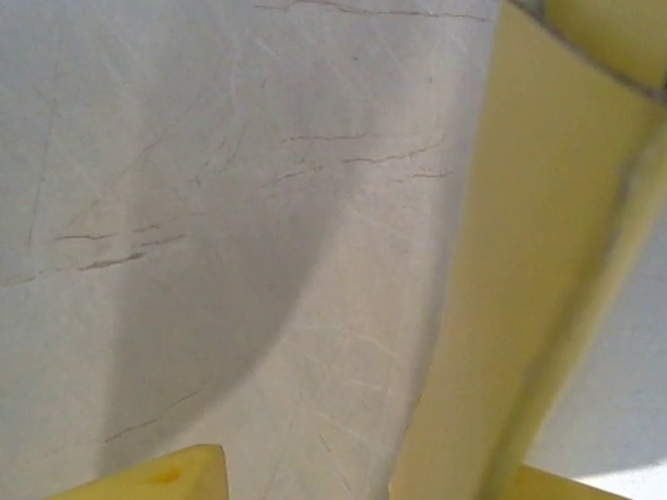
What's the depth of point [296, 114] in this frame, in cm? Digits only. 11.5
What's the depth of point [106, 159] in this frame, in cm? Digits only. 9.4
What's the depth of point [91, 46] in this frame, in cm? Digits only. 9.3
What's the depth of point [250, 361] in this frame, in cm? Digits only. 10.8
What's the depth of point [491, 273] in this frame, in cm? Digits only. 13.1
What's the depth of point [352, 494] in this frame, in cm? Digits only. 12.0
